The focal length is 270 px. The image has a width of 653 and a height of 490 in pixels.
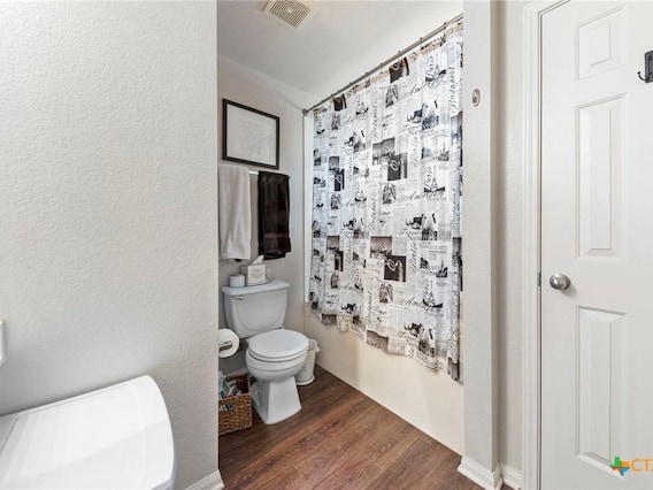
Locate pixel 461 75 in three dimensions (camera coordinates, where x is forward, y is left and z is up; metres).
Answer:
(1.26, -0.64, 0.80)

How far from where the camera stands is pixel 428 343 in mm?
1434

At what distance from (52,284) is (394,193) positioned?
1494 mm

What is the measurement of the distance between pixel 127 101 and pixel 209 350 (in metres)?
0.95

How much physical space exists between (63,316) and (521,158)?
1705mm

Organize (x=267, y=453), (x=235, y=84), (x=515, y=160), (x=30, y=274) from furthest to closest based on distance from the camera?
(x=235, y=84) > (x=267, y=453) > (x=515, y=160) > (x=30, y=274)

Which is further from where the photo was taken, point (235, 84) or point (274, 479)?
point (235, 84)

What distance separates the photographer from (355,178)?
6.13ft

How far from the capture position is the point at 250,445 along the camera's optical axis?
57.2 inches

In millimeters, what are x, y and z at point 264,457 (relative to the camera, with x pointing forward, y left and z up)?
(1372, 298, -1051)

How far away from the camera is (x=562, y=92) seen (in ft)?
3.17

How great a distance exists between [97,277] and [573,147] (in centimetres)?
170

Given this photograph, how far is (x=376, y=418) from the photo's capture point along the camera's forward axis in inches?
64.2

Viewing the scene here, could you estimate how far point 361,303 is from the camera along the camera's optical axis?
6.13 ft

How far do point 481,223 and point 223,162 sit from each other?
168 centimetres

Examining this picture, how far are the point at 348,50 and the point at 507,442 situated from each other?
2.35m

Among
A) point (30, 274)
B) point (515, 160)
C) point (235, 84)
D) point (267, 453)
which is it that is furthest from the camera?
point (235, 84)

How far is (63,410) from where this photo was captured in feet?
2.66

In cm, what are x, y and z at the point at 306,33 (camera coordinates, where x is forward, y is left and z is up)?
(170, 12, 131)

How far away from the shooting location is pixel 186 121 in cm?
107

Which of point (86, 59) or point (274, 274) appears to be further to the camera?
point (274, 274)

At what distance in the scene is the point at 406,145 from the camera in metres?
1.53
